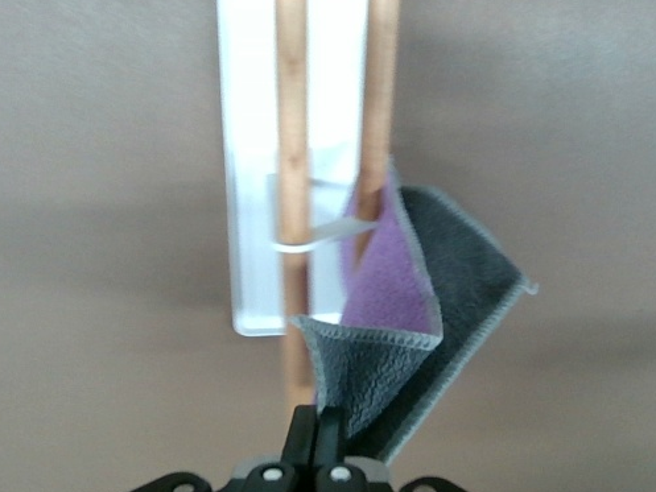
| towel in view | Yes. |
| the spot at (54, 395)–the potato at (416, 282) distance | Can't see any potato. |
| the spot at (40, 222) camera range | 343 mm. |
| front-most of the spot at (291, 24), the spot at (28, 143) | The spot at (291, 24). |
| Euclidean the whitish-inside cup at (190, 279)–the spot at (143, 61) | Not in this picture. |
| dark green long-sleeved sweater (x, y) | Not in this picture. |
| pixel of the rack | (255, 137) |
